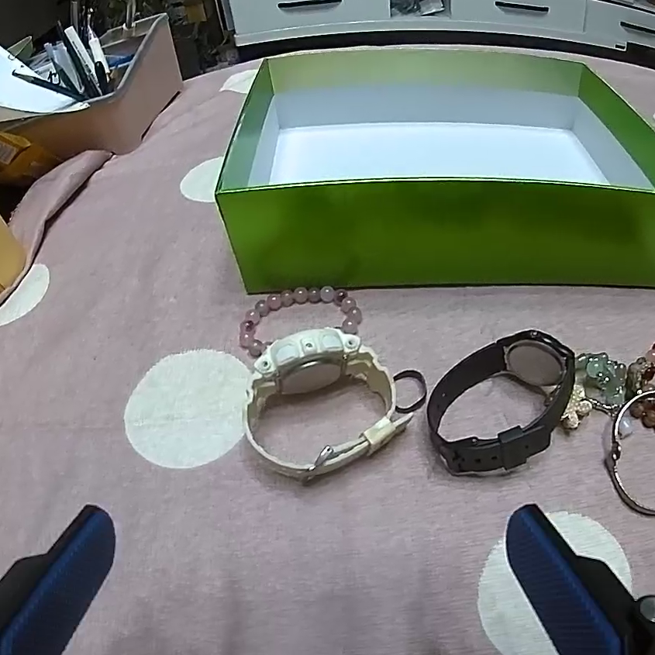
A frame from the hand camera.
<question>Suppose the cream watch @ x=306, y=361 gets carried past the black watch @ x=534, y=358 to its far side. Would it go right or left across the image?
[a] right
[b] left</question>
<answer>a</answer>
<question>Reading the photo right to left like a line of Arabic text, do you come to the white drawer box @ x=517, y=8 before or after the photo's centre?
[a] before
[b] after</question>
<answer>a</answer>
